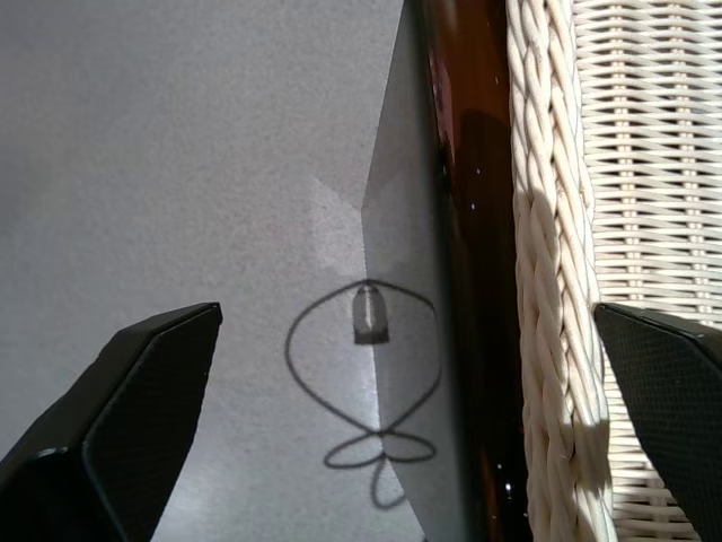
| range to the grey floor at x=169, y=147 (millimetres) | 583 |
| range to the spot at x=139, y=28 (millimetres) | 617 |
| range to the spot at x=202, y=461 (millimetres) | 523 |
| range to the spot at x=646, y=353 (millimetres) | 88 |
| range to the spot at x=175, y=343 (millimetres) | 88 |
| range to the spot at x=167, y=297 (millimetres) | 554 |
